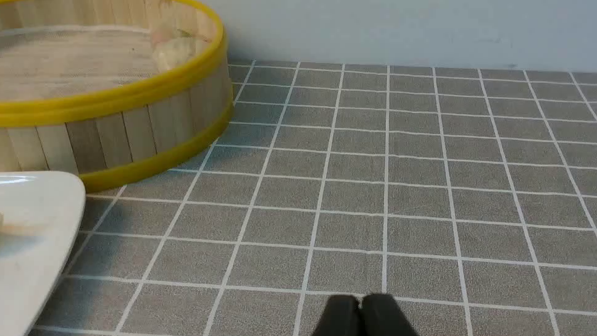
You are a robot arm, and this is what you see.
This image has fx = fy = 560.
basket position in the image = x=120, y=135
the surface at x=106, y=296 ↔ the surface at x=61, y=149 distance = 10.9 centimetres
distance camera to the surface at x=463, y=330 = 27.6 centimetres
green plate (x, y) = no green plate visible
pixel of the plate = x=28, y=256
